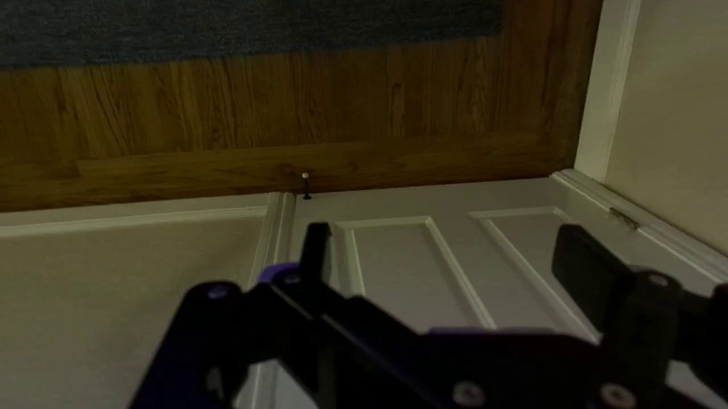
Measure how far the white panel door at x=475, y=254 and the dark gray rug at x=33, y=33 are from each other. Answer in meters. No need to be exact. 1.19 m
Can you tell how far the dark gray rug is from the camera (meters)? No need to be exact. 1.02 m
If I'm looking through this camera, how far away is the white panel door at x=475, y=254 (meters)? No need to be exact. 0.93 m
